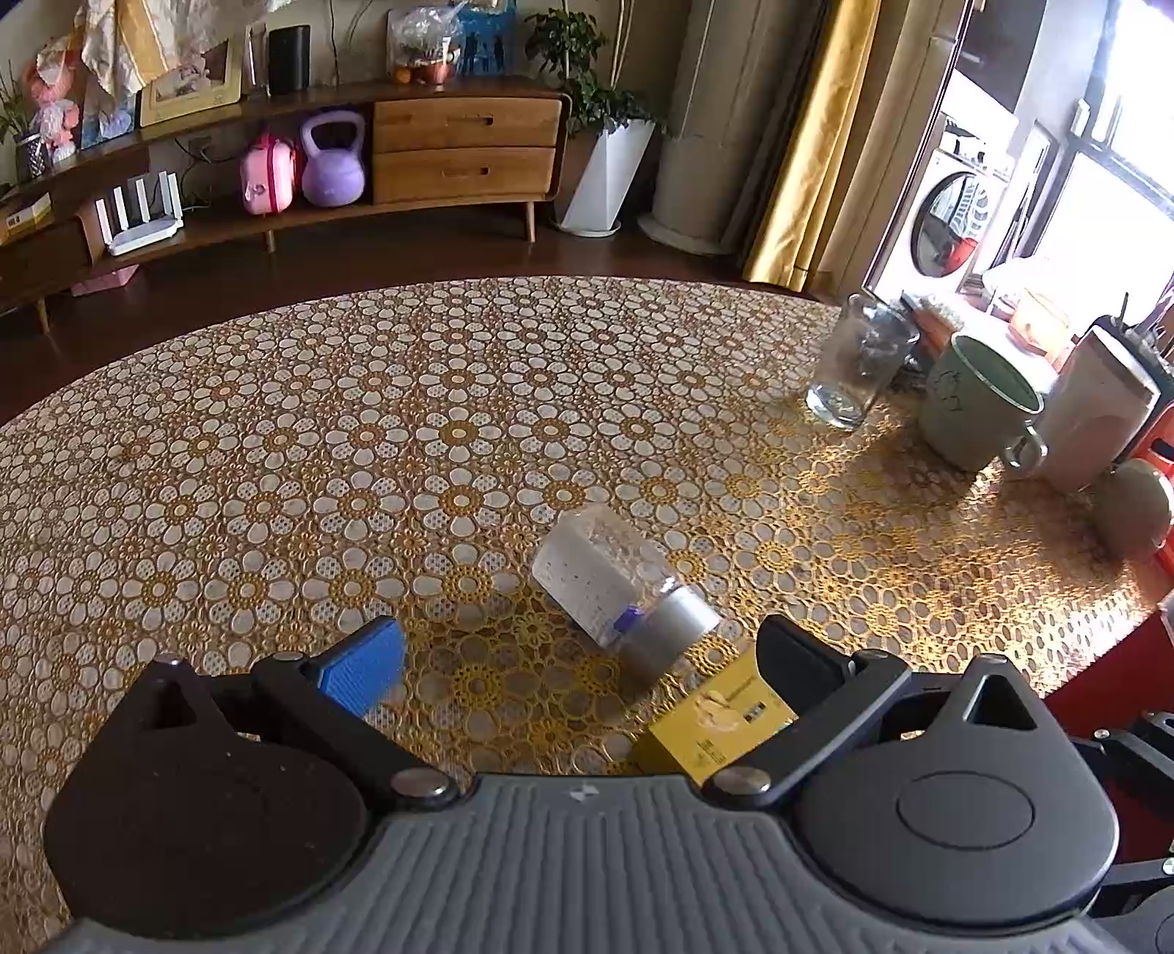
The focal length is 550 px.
### Give me a length estimate for the toppled bottle.
0.066 meters or so.

### Of the two, the green mug and the potted plant, which is closest to the camera?
The green mug, by the look of it.

### Which sits further from the lens, the toppled bottle or the low wooden sideboard?
It would be the low wooden sideboard.

### So how far away from us is the purple kettlebell in this picture?
Depth: 1.106 meters.

### Can you estimate how wide the toppled bottle actually is?
Something like 0.043 meters.

### Who is nearer to the camera, the round table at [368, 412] or the washing machine?
It's the round table.

